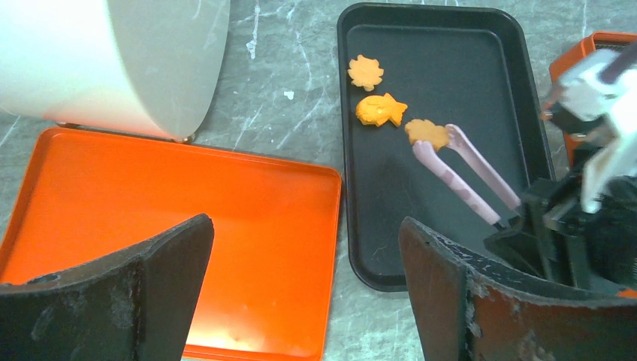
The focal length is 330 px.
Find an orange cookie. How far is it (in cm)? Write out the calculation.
Position in the image: (366, 73)
Endpoints: (349, 68), (380, 77)
Span in pixels = √((380 − 349)² + (77 − 68)²) = 32 px
Actual span ≈ 3.9 cm
Distance from the camera = focal length × actual span / span in pixels = 330 × 3.9 / 32 = 40.2 cm
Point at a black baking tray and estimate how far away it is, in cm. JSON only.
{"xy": [450, 53], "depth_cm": 42.3}
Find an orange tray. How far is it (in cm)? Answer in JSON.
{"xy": [125, 184], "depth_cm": 34.3}
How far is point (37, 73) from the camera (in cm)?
18.6
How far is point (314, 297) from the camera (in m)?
0.329
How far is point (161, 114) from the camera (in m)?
0.235
